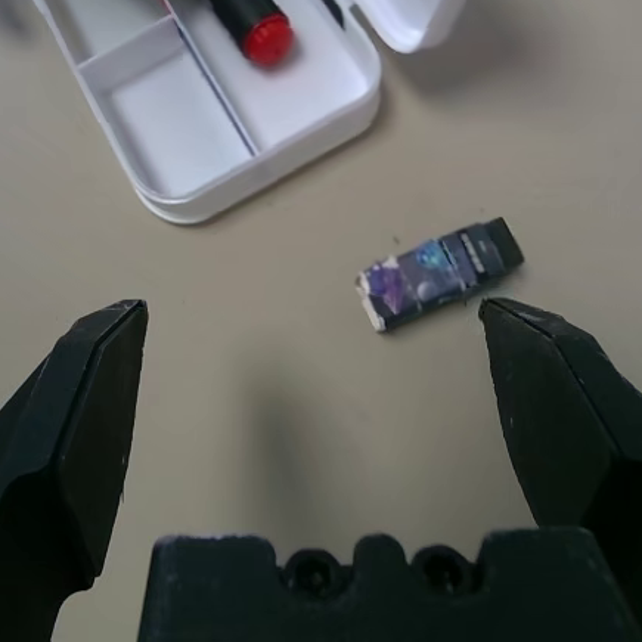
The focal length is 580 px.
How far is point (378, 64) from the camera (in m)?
0.174
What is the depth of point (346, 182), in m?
0.182
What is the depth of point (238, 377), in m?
0.171
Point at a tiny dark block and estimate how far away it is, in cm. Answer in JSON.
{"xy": [439, 273], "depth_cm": 15.9}
